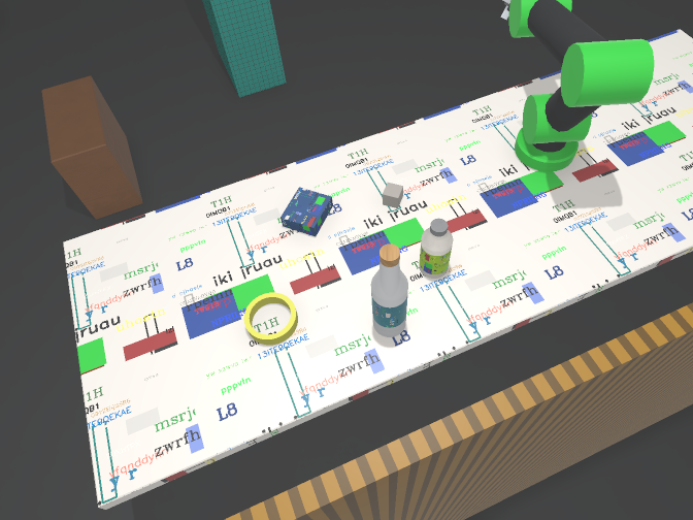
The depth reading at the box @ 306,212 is 105 cm.
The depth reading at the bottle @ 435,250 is 90 cm.
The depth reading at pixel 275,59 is 230 cm.
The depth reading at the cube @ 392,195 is 105 cm.
